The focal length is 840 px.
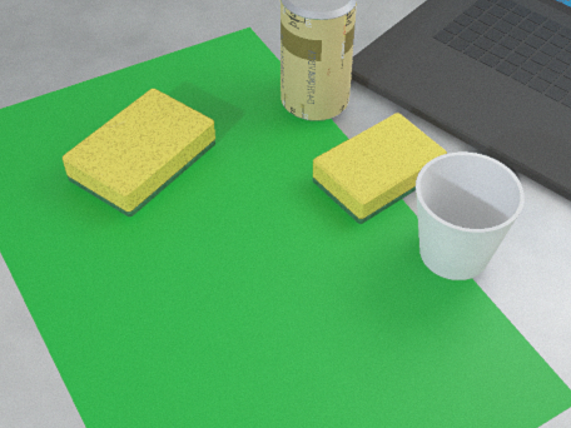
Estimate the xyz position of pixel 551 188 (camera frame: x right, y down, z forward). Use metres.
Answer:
(0.238, -0.023, 0.737)

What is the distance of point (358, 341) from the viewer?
0.637 meters

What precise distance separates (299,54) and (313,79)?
28 mm

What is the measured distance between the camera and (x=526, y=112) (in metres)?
0.792

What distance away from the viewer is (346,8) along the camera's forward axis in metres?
0.714

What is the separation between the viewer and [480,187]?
0.677 metres

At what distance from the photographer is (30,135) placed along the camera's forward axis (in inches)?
30.85

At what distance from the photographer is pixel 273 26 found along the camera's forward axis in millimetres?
894

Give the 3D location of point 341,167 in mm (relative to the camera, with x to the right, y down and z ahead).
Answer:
(48, -40, 720)

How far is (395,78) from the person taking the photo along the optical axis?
823 millimetres

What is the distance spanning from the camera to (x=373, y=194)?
69.9cm

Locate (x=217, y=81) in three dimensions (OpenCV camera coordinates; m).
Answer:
(-0.066, -0.129, 0.835)

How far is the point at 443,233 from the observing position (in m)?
0.624
